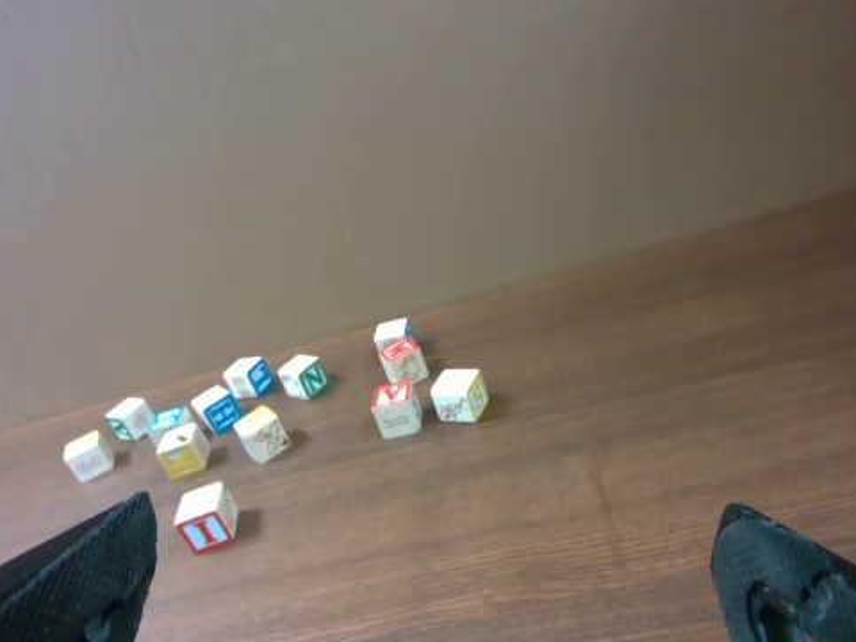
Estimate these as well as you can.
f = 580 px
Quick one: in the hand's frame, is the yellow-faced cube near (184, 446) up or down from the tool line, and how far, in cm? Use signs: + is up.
-22.2
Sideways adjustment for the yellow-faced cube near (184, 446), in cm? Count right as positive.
-20.8
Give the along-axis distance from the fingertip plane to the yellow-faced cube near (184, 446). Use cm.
31.6
